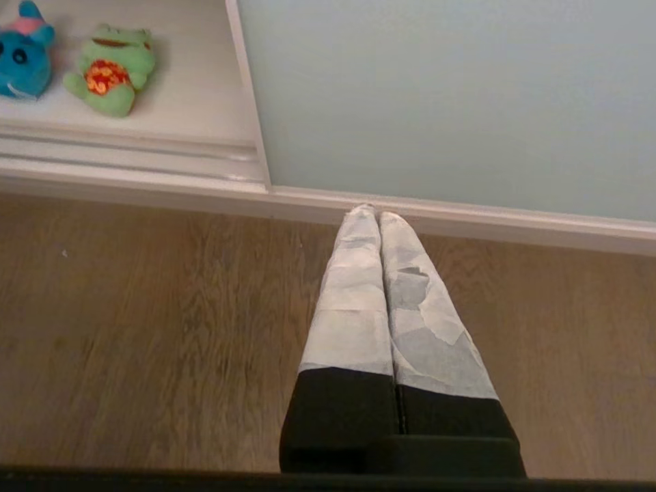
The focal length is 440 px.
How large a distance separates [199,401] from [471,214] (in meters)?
0.508

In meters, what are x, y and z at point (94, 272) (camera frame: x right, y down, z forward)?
(-0.384, 0.043, 0.725)

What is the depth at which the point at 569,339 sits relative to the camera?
700 mm

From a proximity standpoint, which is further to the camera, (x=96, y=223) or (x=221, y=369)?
(x=96, y=223)

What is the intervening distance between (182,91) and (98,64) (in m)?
0.137

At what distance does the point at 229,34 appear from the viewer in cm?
84.2

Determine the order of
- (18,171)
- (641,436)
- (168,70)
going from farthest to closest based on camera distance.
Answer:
(168,70), (18,171), (641,436)

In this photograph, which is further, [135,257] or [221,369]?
[135,257]

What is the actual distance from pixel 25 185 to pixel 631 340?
1.057 metres

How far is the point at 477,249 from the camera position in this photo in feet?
2.488

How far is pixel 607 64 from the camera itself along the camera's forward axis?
44.8 centimetres

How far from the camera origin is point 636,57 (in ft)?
1.434

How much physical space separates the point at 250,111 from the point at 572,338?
0.605 meters

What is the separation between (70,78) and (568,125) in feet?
2.590

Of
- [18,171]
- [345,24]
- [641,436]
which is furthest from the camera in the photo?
[18,171]

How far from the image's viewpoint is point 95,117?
2.513 ft

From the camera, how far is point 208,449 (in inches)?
24.23

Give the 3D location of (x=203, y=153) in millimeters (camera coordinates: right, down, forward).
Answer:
(-210, -156, 746)

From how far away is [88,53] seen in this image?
741 millimetres

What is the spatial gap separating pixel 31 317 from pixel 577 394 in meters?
0.857

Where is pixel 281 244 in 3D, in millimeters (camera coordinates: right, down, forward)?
(-79, -3, 755)

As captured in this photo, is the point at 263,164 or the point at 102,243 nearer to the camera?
the point at 263,164

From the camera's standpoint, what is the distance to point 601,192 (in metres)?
0.632
